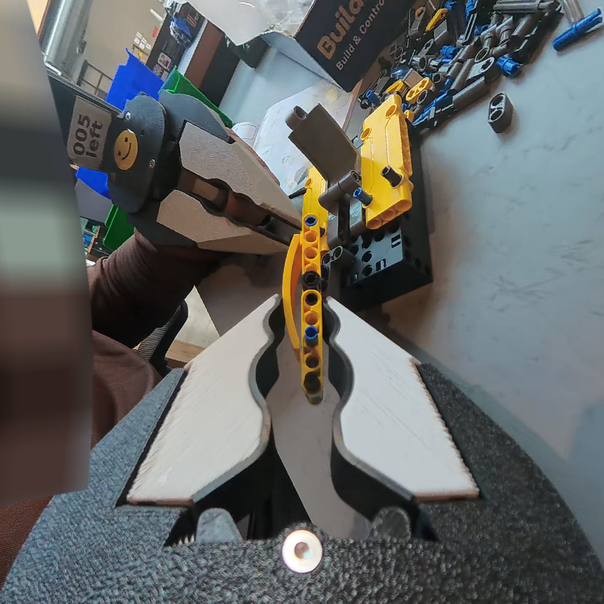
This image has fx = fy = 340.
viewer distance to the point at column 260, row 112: 485mm
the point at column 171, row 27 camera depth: 963mm
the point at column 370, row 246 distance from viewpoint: 167mm
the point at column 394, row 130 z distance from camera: 173mm
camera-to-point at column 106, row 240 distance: 541mm
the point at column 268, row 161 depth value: 368mm
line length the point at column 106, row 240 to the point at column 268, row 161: 323mm
